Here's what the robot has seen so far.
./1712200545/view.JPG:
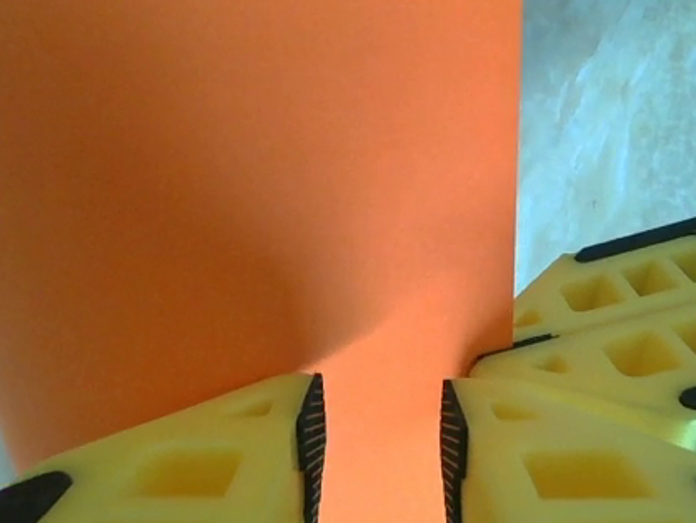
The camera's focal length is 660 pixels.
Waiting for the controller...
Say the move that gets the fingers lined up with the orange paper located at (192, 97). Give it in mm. left 22 mm, up 46 mm
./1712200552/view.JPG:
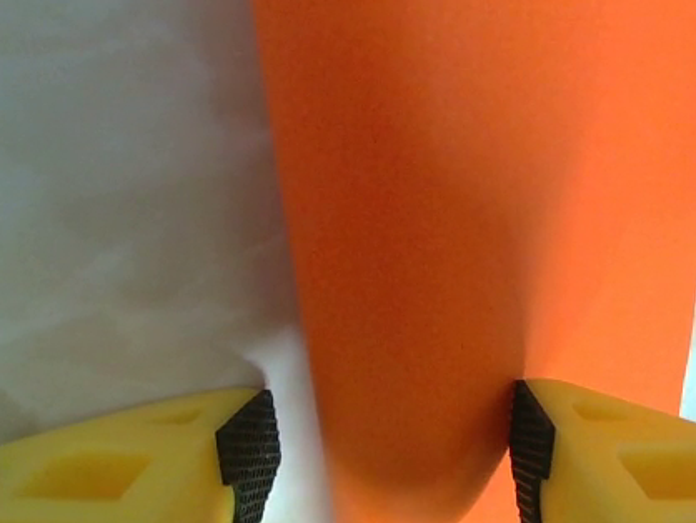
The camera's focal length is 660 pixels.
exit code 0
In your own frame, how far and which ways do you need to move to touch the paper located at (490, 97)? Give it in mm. right 14 mm, up 42 mm, forward 15 mm
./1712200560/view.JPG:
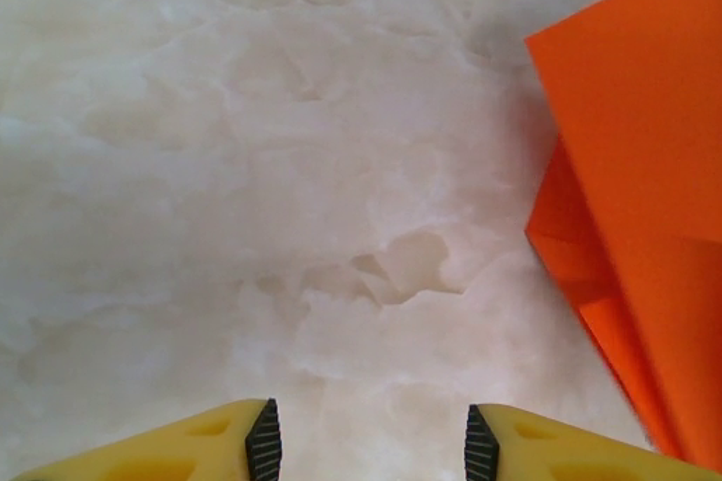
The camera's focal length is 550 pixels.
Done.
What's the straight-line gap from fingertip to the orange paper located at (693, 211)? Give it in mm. 141 mm
